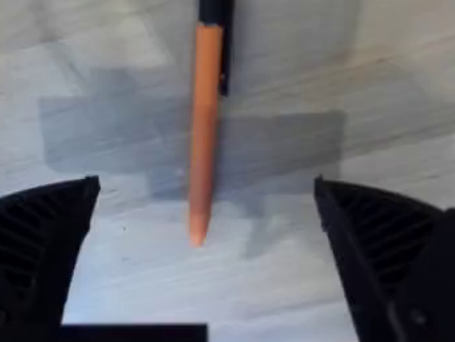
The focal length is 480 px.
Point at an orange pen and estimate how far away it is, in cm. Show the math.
Pixel: (212, 61)
Opposite edges: (193, 89), (227, 91)
Size in the image = sqrt((227 - 193)**2 + (91 - 89)**2) = 34 px
True size ~ 1.5 cm
Distance = focal length * true size / size in the image = 480 * 1.5 / 34 = 21.2 cm
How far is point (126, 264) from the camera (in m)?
0.263
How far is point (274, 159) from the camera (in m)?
0.229
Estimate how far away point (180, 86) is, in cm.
21.4
